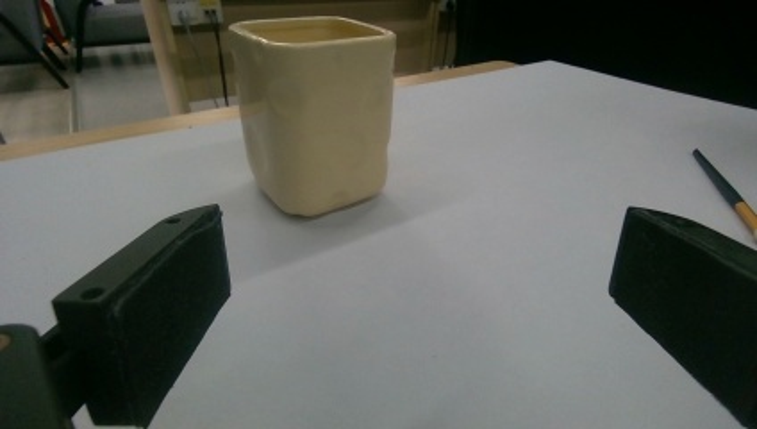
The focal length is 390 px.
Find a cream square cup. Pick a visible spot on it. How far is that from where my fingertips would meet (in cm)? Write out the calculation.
Where the fingertips would meet: pixel (413, 221), depth ≈ 11.2 cm
Cream square cup: pixel (313, 61), depth ≈ 20.0 cm
Forward = object depth - fingertip depth = 20.0 - 11.2 = 8.8 cm
Right of the fingertips ≈ -4.4 cm
Down from the fingertips ≈ -8.1 cm
Straight-line distance = sqrt(forward^2 + right^2 + down^2) = sqrt(8.8^2 + (-4.4)^2 + (-8.1)^2) = 12.7 cm
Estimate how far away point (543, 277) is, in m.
0.224
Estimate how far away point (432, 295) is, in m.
0.210
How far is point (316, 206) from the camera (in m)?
0.252
